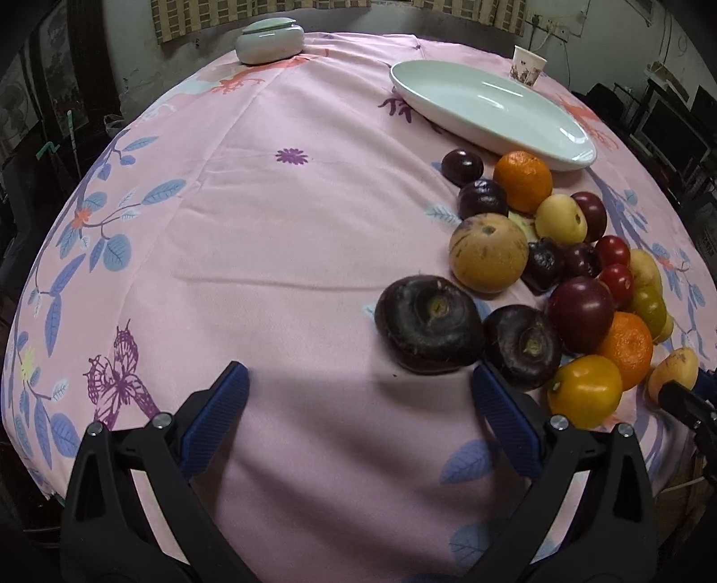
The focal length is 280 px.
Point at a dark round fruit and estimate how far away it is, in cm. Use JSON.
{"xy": [426, 320], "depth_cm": 10.7}
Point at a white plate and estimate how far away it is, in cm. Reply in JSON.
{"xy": [484, 108], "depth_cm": 26.0}
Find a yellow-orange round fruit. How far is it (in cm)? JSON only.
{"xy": [489, 247], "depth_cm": 11.7}
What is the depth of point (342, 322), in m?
0.127
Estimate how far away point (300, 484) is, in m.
0.082
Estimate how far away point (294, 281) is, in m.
0.137
